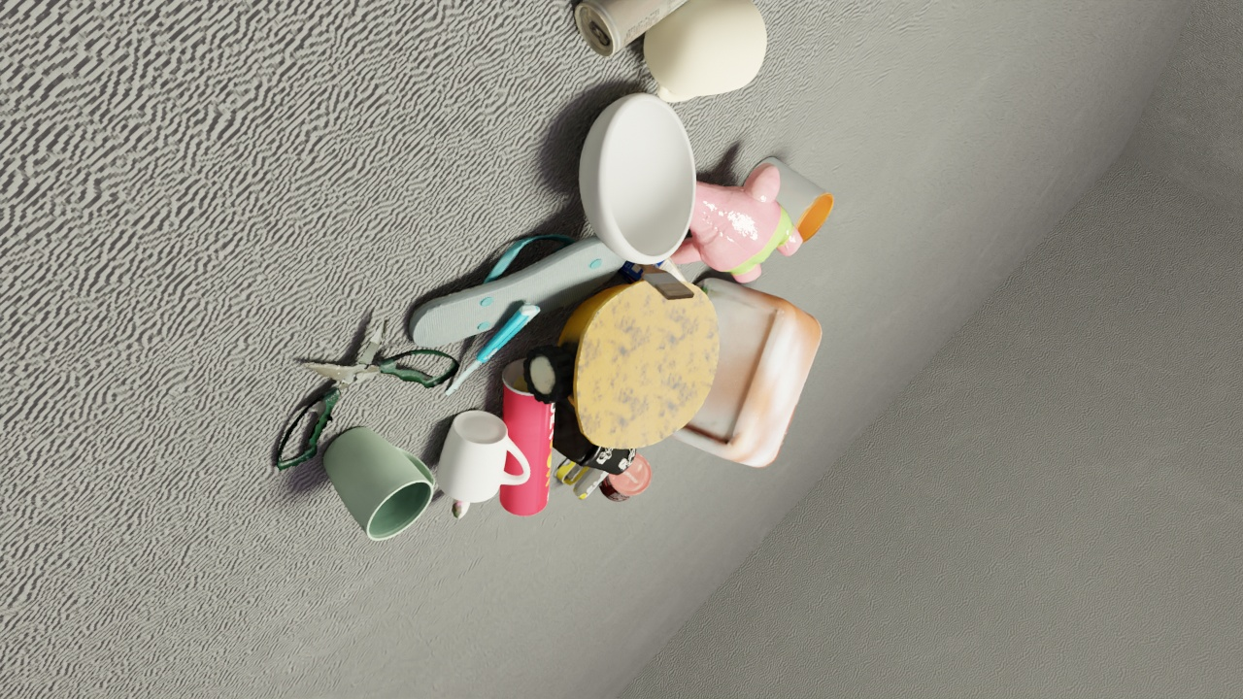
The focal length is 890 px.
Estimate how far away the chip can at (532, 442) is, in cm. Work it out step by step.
Edge pixels: (523, 361), (519, 516)
Actual span parallel to the image plane ≈ 20.3 cm
Span in pixels = √((523 - 519)² + (516 - 361)²) = 155 px
Depth = focal length · actual span / span in pixels = 890 · 20.3 / 155 = 116.6 cm
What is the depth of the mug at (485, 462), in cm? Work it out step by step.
Edge pixels: (436, 471), (530, 471)
Actual span parallel to the image plane ≈ 11.8 cm
Span in pixels = 530 - 436 = 94 px
Depth = focal length · actual span / span in pixels = 890 · 11.8 / 94 = 111.7 cm
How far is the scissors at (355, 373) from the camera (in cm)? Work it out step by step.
Edge pixels: (273, 464), (457, 359)
Actual span parallel to the image plane ≈ 22.0 cm
Span in pixels = √((457 - 273)² + (464 - 359)²) = 212 px
Depth = focal length · actual span / span in pixels = 890 · 22.0 / 212 = 92.4 cm
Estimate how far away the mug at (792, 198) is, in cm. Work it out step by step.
Edge pixels: (766, 157), (815, 234)
Actual span parallel to the image plane ≈ 12.9 cm
Span in pixels = √((815 - 766)² + (234 - 157)²) = 91 px
Depth = focal length · actual span / span in pixels = 890 · 12.9 / 91 = 126.2 cm
